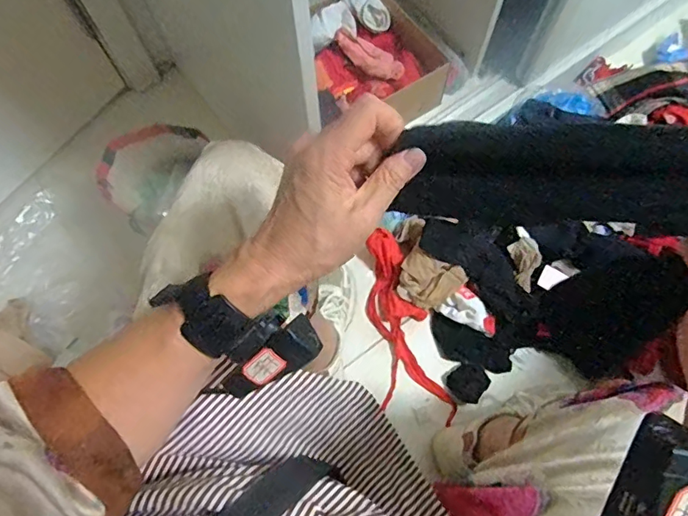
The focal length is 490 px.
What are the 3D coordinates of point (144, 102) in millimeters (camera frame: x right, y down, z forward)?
(-475, -371, 1162)

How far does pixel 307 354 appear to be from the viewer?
13.21 inches

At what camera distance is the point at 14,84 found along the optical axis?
38.23 inches

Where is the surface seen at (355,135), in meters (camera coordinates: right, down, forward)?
(0.006, -0.070, 0.280)

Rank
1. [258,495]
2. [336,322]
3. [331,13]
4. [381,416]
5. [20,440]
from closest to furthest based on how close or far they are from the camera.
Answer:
[20,440] < [258,495] < [381,416] < [336,322] < [331,13]

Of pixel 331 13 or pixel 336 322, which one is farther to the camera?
pixel 331 13

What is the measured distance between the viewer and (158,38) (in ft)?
3.589

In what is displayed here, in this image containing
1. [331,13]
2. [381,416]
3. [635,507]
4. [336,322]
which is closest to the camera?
[635,507]

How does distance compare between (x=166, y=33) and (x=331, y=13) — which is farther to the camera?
(x=166, y=33)

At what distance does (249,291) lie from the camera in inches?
11.75

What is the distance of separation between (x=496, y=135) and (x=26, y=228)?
97.5cm

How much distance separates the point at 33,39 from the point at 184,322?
3.046 ft

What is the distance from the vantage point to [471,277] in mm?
889

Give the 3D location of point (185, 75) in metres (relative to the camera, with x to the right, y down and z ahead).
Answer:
(-0.379, -0.436, 1.168)

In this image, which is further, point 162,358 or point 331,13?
point 331,13

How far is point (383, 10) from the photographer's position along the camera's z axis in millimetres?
931

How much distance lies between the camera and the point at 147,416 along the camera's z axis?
306 millimetres

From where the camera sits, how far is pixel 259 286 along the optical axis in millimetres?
298

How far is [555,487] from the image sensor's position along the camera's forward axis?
38.0cm

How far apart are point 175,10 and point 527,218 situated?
1050mm

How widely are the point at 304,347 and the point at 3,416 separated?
179 millimetres

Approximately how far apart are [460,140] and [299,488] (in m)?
0.283

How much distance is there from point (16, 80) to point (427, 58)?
815 mm
